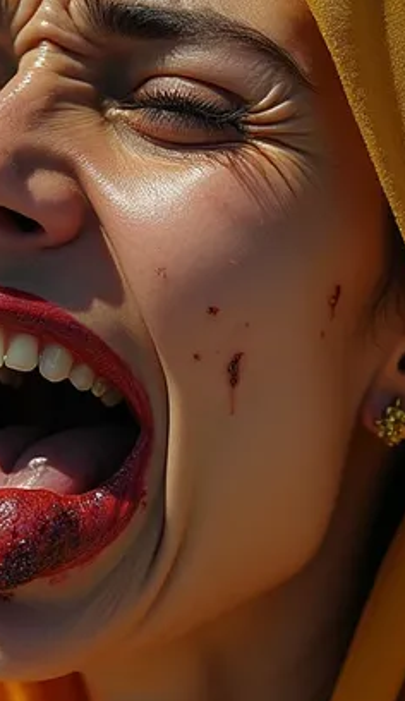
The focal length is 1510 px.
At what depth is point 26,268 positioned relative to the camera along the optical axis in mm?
1171

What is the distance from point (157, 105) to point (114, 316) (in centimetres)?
18

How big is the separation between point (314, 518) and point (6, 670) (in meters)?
0.29

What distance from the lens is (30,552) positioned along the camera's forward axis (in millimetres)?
1129

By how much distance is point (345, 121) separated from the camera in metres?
1.24

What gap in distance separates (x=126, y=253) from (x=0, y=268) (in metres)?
0.10

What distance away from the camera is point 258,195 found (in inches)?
46.5

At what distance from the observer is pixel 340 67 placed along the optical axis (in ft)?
3.76

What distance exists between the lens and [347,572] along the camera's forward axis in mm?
1380

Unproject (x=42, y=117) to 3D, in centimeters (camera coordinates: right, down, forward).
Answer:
(-13, -18, 119)

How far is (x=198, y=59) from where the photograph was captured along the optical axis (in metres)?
1.20

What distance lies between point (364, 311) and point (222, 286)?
17 centimetres

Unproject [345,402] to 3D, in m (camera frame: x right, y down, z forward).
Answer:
(0.12, 0.04, 1.28)

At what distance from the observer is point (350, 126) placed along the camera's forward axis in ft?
4.09

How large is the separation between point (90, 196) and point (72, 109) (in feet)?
0.26

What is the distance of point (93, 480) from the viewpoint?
4.01 ft

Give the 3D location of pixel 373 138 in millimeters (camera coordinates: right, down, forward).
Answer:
(126, -157, 1146)

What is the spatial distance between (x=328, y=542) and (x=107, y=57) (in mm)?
466
